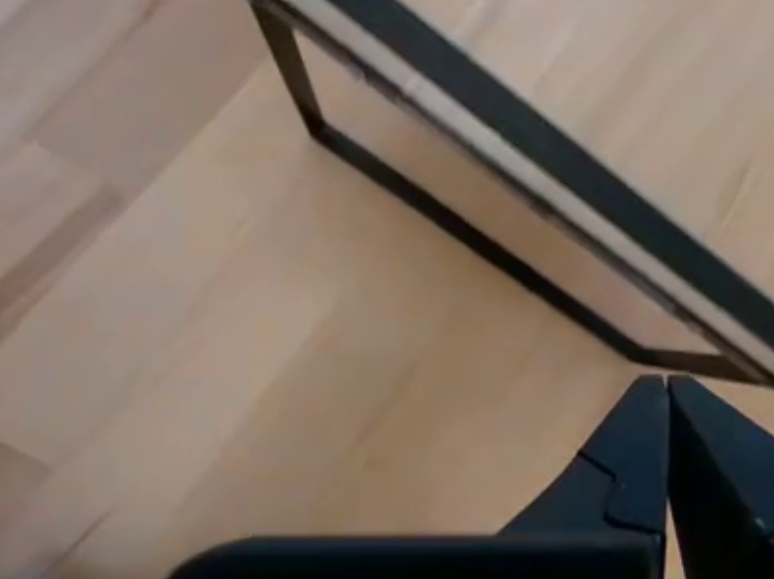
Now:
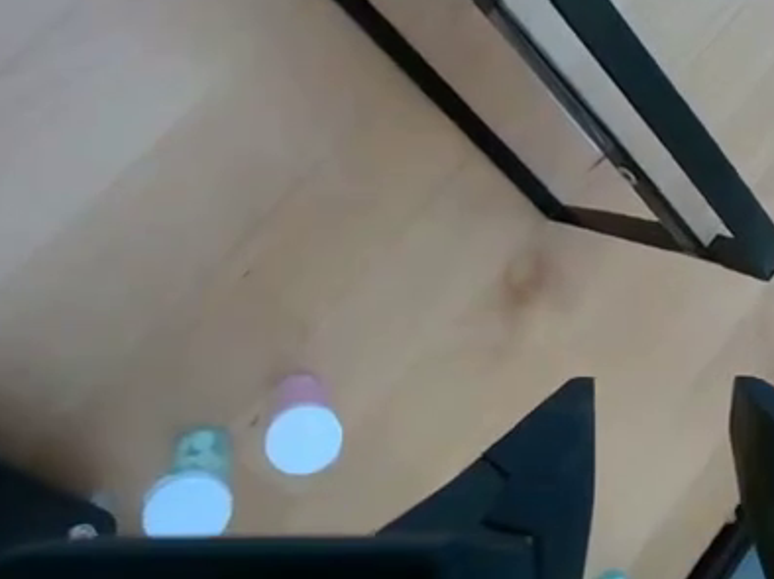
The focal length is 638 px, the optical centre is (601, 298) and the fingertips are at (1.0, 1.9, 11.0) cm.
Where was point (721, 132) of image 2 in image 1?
[773, 272]
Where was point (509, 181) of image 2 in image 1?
[592, 334]
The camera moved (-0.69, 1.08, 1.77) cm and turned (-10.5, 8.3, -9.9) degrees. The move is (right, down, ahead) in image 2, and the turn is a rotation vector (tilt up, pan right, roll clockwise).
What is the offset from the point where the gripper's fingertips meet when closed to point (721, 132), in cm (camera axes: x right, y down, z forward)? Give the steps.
Match in image 1: (773, 272)
Lens distortion: small
Without the rotation = (773, 272) rotated by (10.5, -8.3, 9.9) degrees = (692, 178)
Parallax in y = 178 - 132 = 46 px
Pixels from centre = 178 - 298 = -120 px
Depth = (focal length * move down - pixels from centre * move ahead) / parallax = (638 * 1.08 - (-120) * 1.77) / 46 = (689.04 - (-212.4)) / 46 = 901.44 / 46 = 19.6 cm
Right of the camera = (x - centre x) * depth / focal length = (721 - 601) * 19.6 / 638 = 3.7 cm
Down from the camera = (y - centre y) * depth / focal length = (132 - 298) * 19.6 / 638 = -5.1 cm
Offset = (right, down, depth) - fingertips = (3.7, -5.1, 19.6) - (1.0, 1.9, 11.0) = (2.7, -7.0, 8.6) cm
Between the fingers? no
